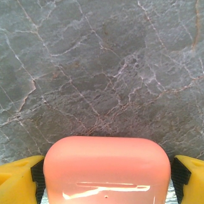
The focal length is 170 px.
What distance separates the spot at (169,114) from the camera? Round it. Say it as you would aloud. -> eight centimetres
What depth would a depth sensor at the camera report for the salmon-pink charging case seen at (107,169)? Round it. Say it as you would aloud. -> seven centimetres
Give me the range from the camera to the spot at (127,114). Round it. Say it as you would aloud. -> eight centimetres
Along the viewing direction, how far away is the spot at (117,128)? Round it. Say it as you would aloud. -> nine centimetres
